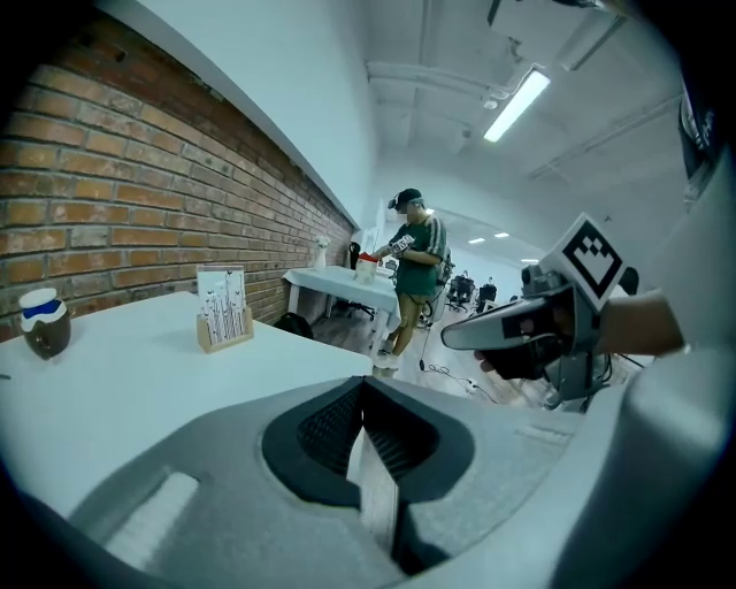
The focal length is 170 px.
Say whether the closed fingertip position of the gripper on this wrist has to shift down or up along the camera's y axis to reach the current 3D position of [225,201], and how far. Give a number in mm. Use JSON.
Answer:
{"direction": "up", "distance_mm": 427}

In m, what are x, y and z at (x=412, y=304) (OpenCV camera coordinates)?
(0.375, 0.095, 1.343)

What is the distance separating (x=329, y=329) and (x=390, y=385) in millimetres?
2128

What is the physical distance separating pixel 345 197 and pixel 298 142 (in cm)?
97.7

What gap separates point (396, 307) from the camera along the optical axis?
44.82 inches

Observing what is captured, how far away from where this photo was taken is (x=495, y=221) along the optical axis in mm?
2593

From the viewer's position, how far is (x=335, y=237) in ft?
6.781

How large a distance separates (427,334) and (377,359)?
140.6cm

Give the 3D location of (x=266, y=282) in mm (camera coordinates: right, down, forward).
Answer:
(-607, -61, 985)

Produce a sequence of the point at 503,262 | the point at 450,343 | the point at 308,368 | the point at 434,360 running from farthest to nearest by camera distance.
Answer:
the point at 503,262 > the point at 434,360 > the point at 308,368 > the point at 450,343

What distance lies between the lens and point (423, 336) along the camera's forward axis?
2.590 m

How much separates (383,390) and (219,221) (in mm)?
837

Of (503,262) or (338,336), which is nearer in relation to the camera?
(338,336)

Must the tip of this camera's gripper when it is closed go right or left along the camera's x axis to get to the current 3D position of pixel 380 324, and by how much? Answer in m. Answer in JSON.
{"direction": "right", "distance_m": 0.101}

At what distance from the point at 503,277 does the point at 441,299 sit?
3.574m

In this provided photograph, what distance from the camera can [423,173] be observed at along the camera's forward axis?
257.5 centimetres

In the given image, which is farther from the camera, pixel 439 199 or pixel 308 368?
pixel 439 199

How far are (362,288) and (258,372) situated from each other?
0.987 metres

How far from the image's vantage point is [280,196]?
88.2cm

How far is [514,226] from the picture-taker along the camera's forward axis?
2542 millimetres

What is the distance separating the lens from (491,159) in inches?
90.67

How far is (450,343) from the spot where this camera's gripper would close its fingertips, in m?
0.086

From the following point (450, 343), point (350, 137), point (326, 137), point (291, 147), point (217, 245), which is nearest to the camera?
point (450, 343)

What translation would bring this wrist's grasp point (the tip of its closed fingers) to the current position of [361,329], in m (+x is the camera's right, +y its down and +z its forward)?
(-0.053, 0.462, 2.250)

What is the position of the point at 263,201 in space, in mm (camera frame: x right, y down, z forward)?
(-528, -474, 775)

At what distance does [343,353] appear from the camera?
14.05 inches

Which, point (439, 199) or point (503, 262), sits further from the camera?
point (503, 262)
